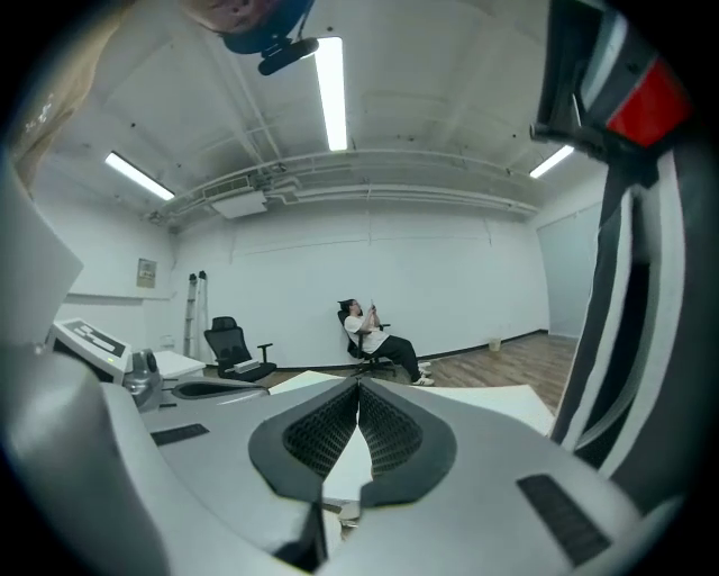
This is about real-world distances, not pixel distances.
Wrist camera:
From point 337,260 to point 476,213 it is 2.9 metres.
Looking through the camera, point 319,341 is about 2.5 metres away.
Seen from the camera, point 424,156 lies at a depth of 2.3 metres.
Point 319,341 and point 403,171 are 3.2 metres apart.
Straight-line distance, point 463,185 to point 424,156: 1.0 metres.
Looking through the camera, point 306,280 is about 2.6 metres away.
The range from the camera to point 403,171 is 2.6 metres.
